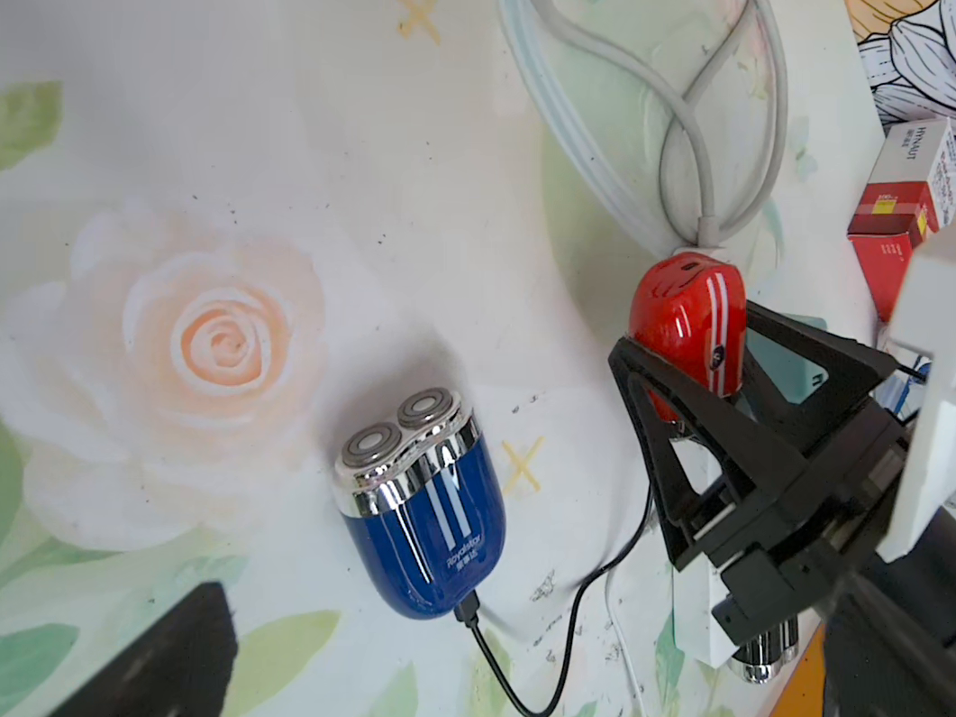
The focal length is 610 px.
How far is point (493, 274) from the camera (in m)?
0.263
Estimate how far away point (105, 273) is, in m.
0.174
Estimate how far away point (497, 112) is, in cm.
26.2
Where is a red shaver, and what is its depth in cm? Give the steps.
Position in the image: (690, 301)
Endpoints: (644, 277), (743, 342)
Span in the image = sqrt((743 - 644)**2 + (342 - 277)**2) = 118 px
True span ~ 4.9 cm
Depth = focal length * true span / span in the image = 610 * 4.9 / 118 = 25.3 cm
